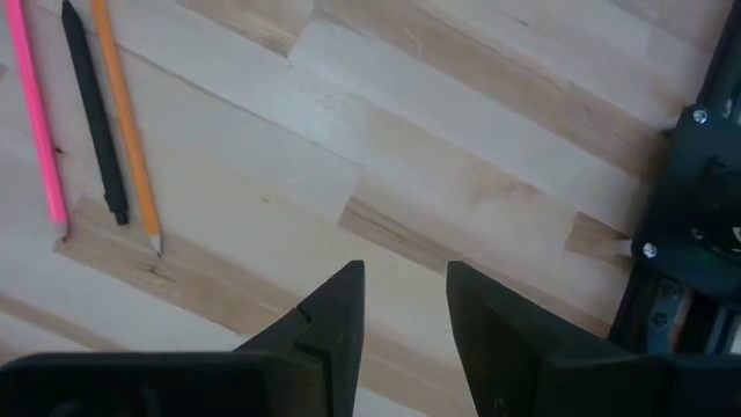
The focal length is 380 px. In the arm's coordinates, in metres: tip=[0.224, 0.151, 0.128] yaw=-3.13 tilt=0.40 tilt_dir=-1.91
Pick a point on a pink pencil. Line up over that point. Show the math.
Pink pencil: at (35, 116)
Going straight down, the gripper lands at: (355, 240)
Gap right in the picture ≈ -0.199 m
Gap up in the picture ≈ 0.077 m
Picture right, in the arm's axes = (cos(yaw), sin(yaw)) = (cos(-3.13), sin(-3.13)) = (-1.000, -0.012)
Picture up, in the arm's axes = (-sin(yaw), cos(yaw)) = (0.012, -1.000)
Move = gap right × picture right + gap up × picture up = -0.199 × (-1.000, -0.012) + 0.077 × (0.012, -1.000) = (0.200, -0.075) m
Target = tip + move = (0.224, 0.151) + (0.200, -0.075) = (0.424, 0.076) m
Length of the move = √(0.200² + (-0.075)²) = 0.214 m
Lined up already (within 0.02 m)? 0.214 ≥ 0.02, so no
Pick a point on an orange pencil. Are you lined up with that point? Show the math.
Orange pencil: at (124, 129)
Going straight down, the gripper lands at: (355, 240)
Gap right in the picture ≈ -0.148 m
Gap up in the picture ≈ 0.072 m
Picture right, in the arm's axes = (cos(yaw), sin(yaw)) = (cos(-3.13), sin(-3.13)) = (-1.000, -0.012)
Picture up, in the arm's axes = (-sin(yaw), cos(yaw)) = (0.012, -1.000)
Move = gap right × picture right + gap up × picture up = -0.148 × (-1.000, -0.012) + 0.072 × (0.012, -1.000) = (0.149, -0.070) m
Target = tip + move = (0.224, 0.151) + (0.149, -0.070) = (0.373, 0.081) m
Length of the move = √(0.149² + (-0.070)²) = 0.165 m
Lined up (within 0.02 m)? 0.165 ≥ 0.02, so no
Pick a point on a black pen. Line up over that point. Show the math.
Black pen: at (93, 116)
Going straight down, the gripper lands at: (355, 240)
Gap right in the picture ≈ -0.167 m
Gap up in the picture ≈ 0.079 m
Picture right, in the arm's axes = (cos(yaw), sin(yaw)) = (cos(-3.13), sin(-3.13)) = (-1.000, -0.012)
Picture up, in the arm's axes = (-sin(yaw), cos(yaw)) = (0.012, -1.000)
Move = gap right × picture right + gap up × picture up = -0.167 × (-1.000, -0.012) + 0.079 × (0.012, -1.000) = (0.168, -0.077) m
Target = tip + move = (0.224, 0.151) + (0.168, -0.077) = (0.392, 0.074) m
Length of the move = √(0.168² + (-0.077)²) = 0.185 m
Lined up already (within 0.02 m)? 0.185 ≥ 0.02, so no
